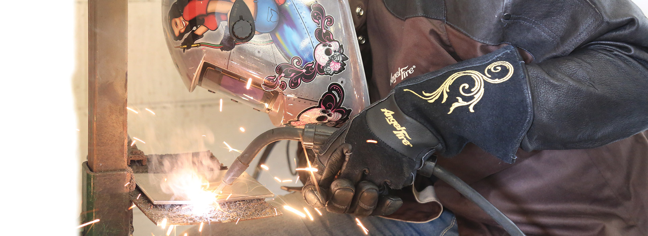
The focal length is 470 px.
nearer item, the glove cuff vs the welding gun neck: the glove cuff
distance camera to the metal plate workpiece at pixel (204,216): 0.53 metres
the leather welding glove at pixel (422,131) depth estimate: 0.51 metres
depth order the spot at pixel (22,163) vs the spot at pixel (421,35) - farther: the spot at pixel (421,35)
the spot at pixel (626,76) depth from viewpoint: 0.46 metres
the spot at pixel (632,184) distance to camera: 0.54 metres
